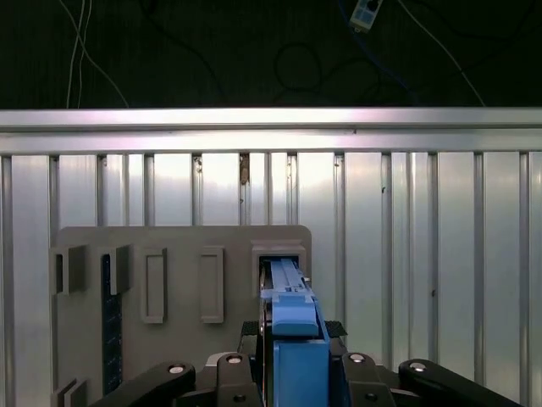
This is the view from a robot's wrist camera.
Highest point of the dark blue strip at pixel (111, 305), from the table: 1.2 in
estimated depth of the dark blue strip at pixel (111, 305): 10.1 in
